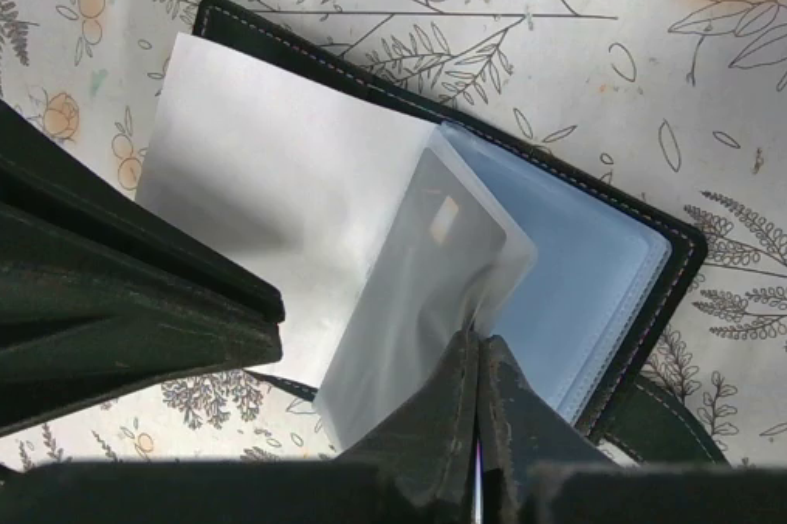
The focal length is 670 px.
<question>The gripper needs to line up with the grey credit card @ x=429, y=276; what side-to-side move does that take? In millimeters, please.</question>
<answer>Probably 12 mm to the left.</answer>
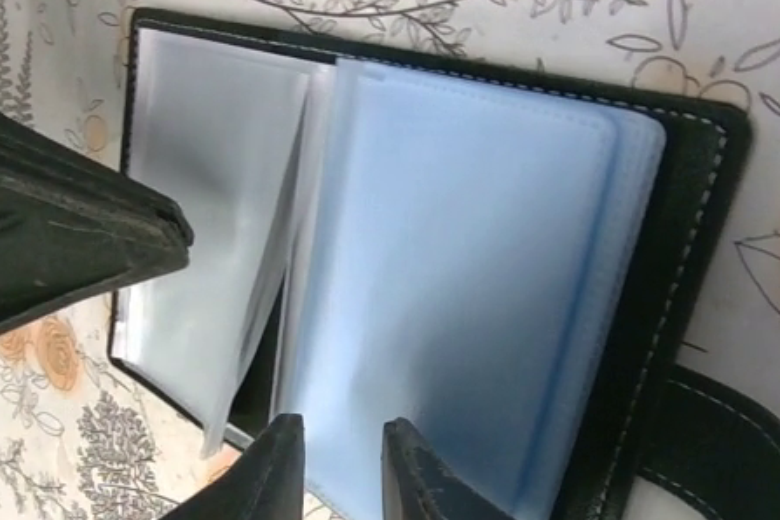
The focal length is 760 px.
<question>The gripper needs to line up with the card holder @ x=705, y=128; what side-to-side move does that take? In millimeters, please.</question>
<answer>Probably 56 mm to the right.</answer>
